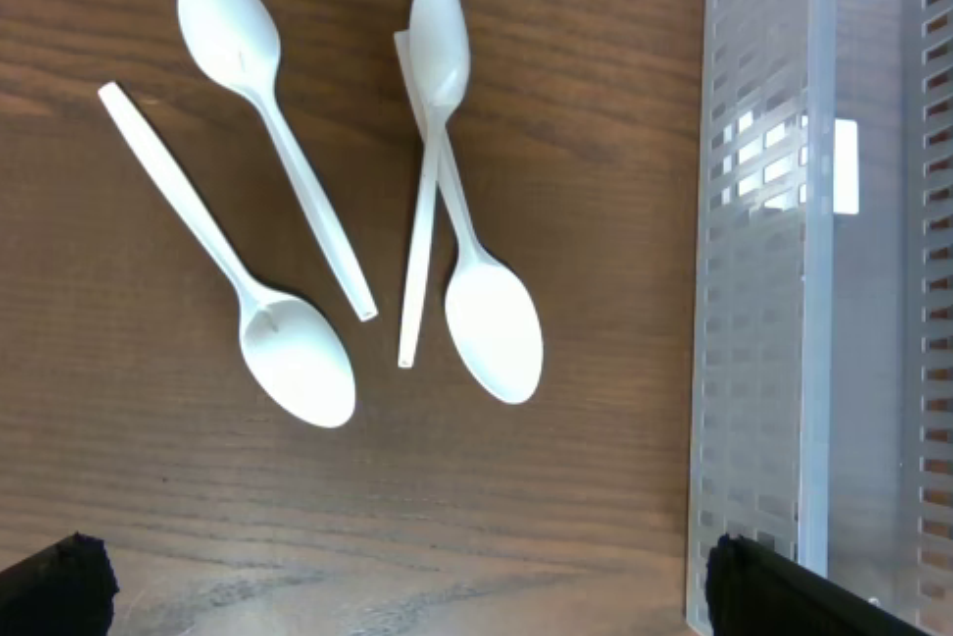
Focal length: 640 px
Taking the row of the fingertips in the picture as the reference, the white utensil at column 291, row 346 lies above it.
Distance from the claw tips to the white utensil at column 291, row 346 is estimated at 17 centimeters.
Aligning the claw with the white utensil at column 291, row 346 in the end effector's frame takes 4 centimeters to the left and 4 centimeters down.
